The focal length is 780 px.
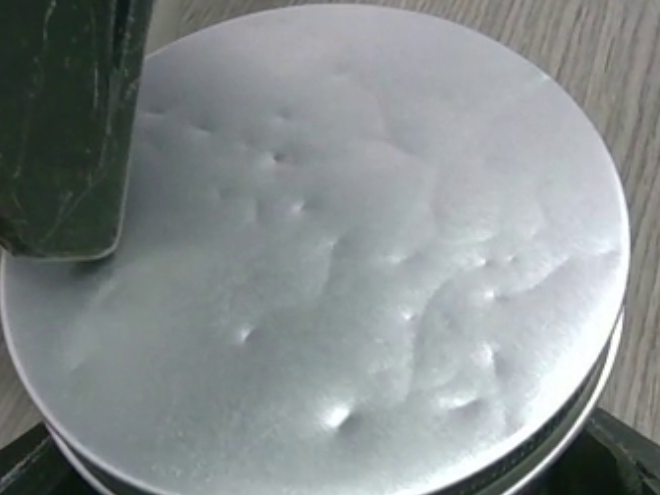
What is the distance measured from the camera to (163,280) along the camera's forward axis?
0.317 ft

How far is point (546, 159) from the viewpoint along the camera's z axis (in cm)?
10.1

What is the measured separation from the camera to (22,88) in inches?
3.37

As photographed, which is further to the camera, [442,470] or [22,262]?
[22,262]

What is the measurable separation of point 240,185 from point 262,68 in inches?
0.87

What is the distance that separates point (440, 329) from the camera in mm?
89

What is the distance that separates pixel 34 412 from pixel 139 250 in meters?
0.079

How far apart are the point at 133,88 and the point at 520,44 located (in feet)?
0.477

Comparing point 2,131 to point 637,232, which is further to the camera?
point 637,232

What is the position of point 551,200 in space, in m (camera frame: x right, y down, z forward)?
(0.028, -0.006, 0.098)

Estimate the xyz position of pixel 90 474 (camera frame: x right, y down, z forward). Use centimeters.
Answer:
(-2.9, 2.7, 9.2)

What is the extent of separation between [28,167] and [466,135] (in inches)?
2.15

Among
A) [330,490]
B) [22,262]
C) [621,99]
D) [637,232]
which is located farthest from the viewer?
[621,99]

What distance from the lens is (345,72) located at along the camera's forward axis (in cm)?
11.4

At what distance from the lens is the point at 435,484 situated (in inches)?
3.09

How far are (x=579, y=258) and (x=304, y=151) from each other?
0.039 m

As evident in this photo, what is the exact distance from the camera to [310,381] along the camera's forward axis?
0.087 metres

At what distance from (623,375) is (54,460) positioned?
0.110 m

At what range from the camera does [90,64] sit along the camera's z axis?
3.55 inches

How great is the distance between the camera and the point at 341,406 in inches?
3.33

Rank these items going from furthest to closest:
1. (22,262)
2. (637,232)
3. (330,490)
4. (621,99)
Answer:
(621,99) > (637,232) > (22,262) > (330,490)

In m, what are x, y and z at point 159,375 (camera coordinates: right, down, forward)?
(-0.019, 0.015, 0.089)

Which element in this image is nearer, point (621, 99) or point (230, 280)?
point (230, 280)
